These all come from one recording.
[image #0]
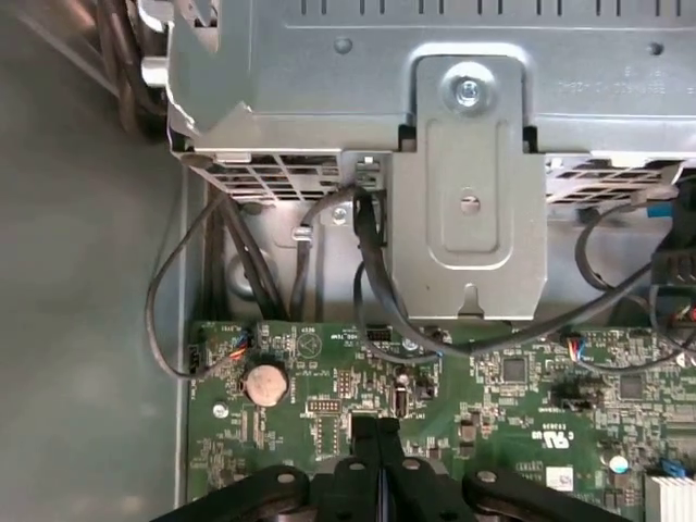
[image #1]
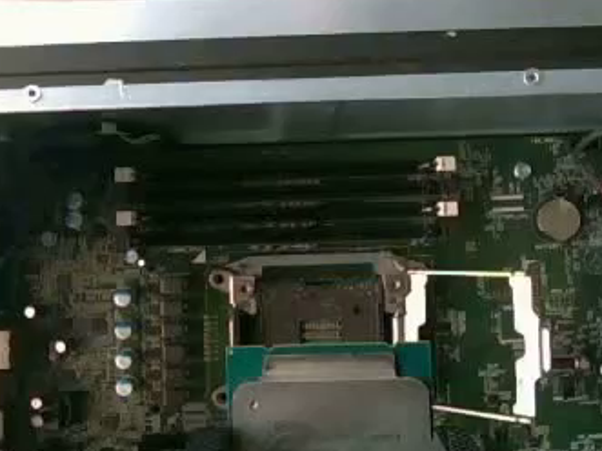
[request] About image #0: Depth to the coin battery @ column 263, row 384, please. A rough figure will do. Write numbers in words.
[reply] Two hundred ten millimetres
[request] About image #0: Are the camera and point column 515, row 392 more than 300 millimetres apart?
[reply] No
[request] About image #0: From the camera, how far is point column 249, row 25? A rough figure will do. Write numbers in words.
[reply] One hundred thirty-eight millimetres
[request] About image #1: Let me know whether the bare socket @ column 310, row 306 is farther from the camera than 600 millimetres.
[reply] No
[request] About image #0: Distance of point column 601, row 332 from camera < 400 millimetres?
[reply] Yes
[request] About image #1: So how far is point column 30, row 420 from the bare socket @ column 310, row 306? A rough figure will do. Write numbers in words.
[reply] One hundred forty millimetres
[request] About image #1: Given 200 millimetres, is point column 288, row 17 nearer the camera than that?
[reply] No
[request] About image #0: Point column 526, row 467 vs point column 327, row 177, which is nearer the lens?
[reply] Point column 327, row 177
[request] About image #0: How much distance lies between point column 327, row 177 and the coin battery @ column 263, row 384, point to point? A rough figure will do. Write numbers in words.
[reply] One hundred five millimetres
